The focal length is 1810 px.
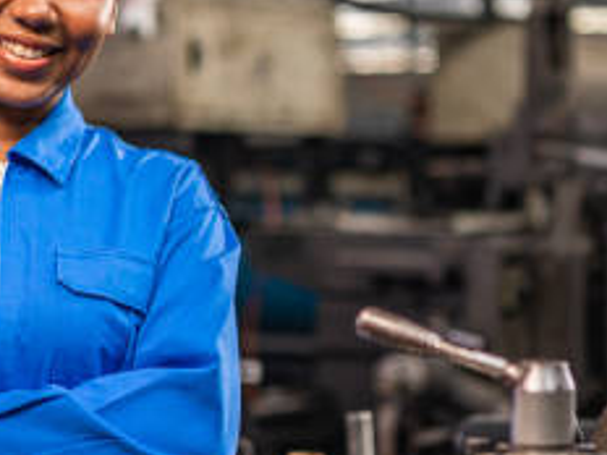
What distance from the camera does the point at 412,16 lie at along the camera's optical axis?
8047 millimetres

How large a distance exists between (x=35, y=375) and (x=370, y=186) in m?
6.72

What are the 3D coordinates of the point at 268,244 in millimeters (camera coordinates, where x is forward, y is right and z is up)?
(5755, -111, -54)

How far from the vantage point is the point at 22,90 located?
1560 mm

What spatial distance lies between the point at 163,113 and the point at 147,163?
454cm

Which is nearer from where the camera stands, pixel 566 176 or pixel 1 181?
pixel 1 181

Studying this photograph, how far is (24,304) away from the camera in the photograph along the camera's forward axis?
1516 mm

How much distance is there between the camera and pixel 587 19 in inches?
602

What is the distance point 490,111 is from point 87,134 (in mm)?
6664

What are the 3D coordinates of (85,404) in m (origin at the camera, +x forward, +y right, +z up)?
(1.46, -0.17, -0.14)

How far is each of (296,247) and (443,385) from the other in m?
1.13

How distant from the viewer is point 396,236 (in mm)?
5534

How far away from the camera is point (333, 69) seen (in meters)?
7.38

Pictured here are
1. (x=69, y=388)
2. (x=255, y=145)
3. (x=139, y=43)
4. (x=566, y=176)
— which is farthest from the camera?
(x=255, y=145)

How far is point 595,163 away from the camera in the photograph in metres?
4.65

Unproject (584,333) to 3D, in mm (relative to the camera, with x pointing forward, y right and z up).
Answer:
(5029, 783, -295)

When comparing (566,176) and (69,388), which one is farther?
(566,176)

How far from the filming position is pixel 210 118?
6.42 meters

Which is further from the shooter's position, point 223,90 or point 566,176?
point 223,90

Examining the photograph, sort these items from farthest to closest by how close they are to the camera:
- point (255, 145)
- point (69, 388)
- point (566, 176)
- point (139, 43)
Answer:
1. point (255, 145)
2. point (139, 43)
3. point (566, 176)
4. point (69, 388)

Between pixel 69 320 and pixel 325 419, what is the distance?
13.1ft

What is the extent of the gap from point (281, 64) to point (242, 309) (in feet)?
4.06

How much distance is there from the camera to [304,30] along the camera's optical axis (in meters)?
7.05
